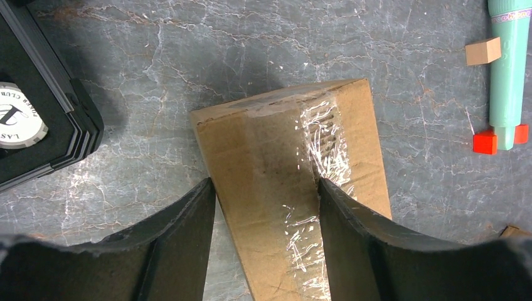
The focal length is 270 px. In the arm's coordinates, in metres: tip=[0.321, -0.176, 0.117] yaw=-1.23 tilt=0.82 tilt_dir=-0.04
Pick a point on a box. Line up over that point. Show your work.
Box: pixel (276, 138)
Where the gripper would land: (266, 185)
Offset right in the image ≈ 0.000 m
Offset up in the image ≈ 0.027 m
Image right, in the arm's axes = (cos(yaw), sin(yaw)) = (cos(-1.23), sin(-1.23)) = (0.334, -0.942)
Image up, in the arm's axes = (-sin(yaw), cos(yaw)) = (0.942, 0.334)
Move = offset right * image right + offset up * image up = 0.000 * (0.334, -0.942) + 0.027 * (0.942, 0.334) = (0.025, 0.009) m
Target = tip + move = (0.321, -0.176) + (0.025, 0.009) = (0.346, -0.167) m
Distance to move = sqrt(0.025^2 + 0.009^2) = 0.027 m
Lined up to begin with (within 0.02 m)? 0.027 >= 0.02, so no
